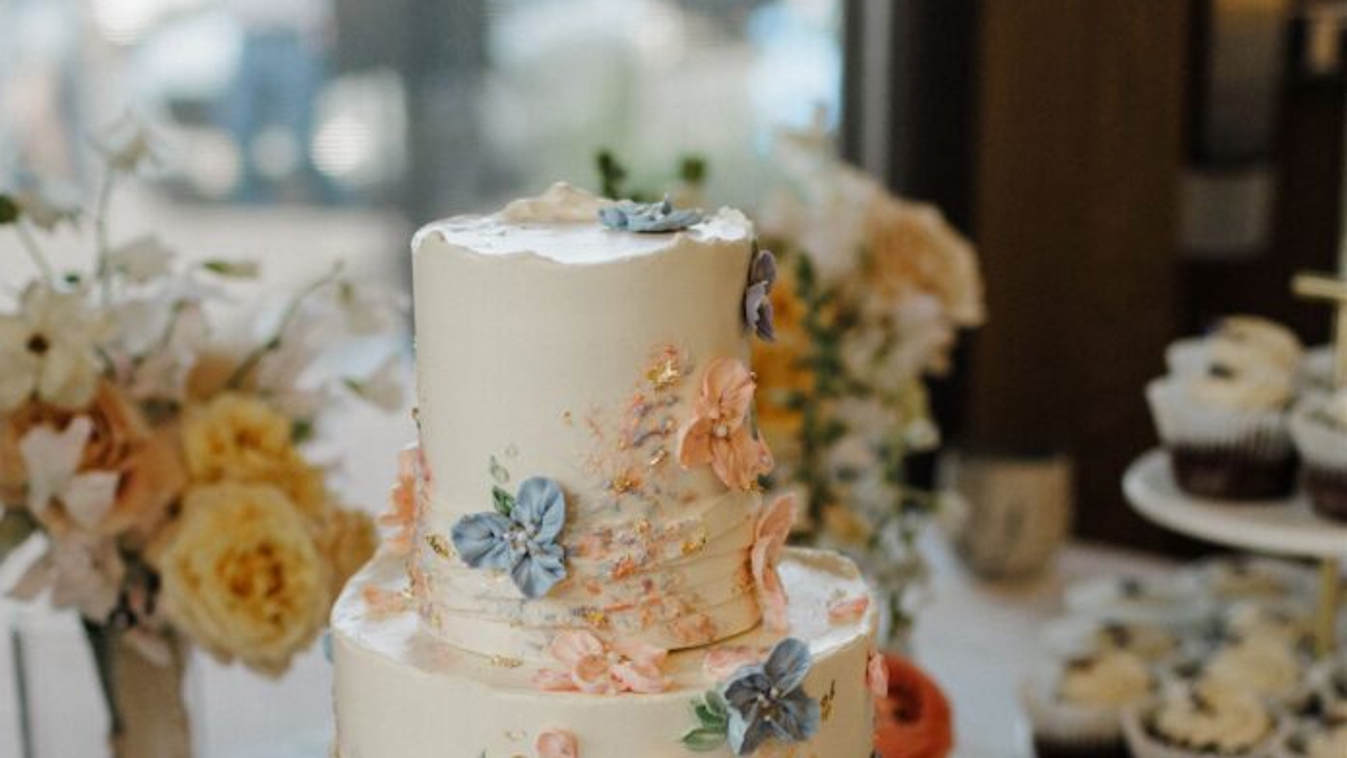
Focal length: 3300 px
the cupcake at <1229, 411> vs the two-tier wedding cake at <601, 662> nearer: The two-tier wedding cake.
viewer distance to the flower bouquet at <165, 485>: 1.3 m.
